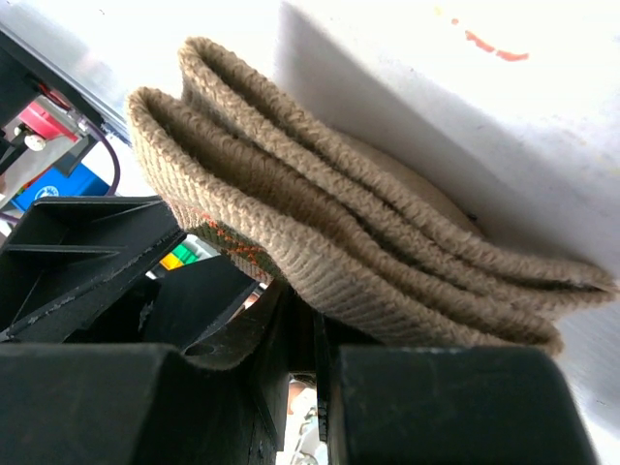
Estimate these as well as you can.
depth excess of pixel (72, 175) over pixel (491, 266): 2132 mm
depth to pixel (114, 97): 244 mm
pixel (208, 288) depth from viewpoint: 178 mm
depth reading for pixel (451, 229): 74 mm
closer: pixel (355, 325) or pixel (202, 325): pixel (355, 325)
